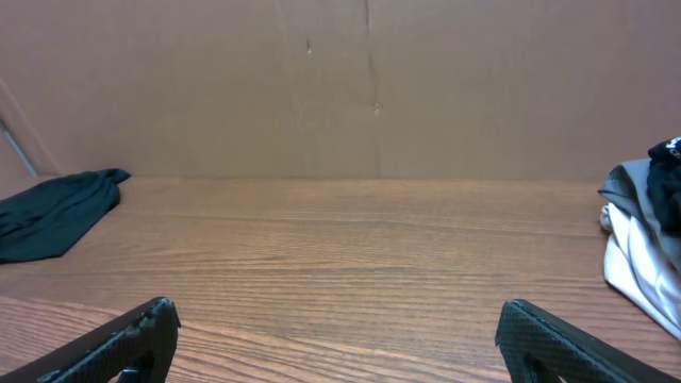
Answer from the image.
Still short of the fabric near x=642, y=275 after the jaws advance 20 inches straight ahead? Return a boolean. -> False
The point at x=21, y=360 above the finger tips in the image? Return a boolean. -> False.
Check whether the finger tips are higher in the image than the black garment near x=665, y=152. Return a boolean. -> False.
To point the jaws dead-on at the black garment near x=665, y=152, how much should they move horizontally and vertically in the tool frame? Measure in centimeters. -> Right by 32.6 centimeters; down by 3.7 centimeters.
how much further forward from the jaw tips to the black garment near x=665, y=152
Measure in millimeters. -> 257 millimeters.
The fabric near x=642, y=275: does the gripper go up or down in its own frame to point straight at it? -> Down.
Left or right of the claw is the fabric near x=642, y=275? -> Right.
